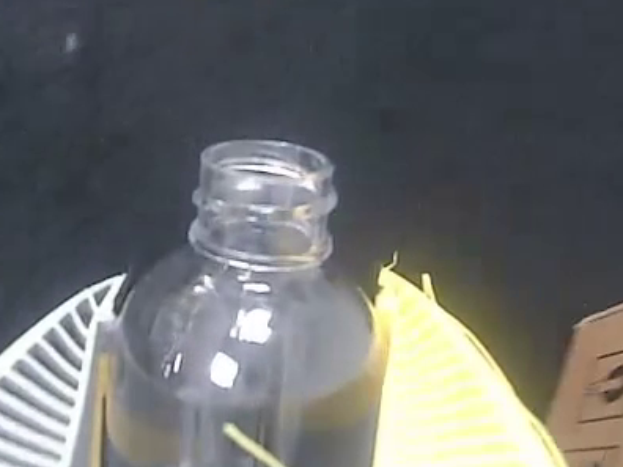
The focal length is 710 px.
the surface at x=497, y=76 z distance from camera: 276 millimetres.
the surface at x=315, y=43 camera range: 257 millimetres.
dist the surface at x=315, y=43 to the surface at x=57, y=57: 91 millimetres.
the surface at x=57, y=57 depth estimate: 226 millimetres.
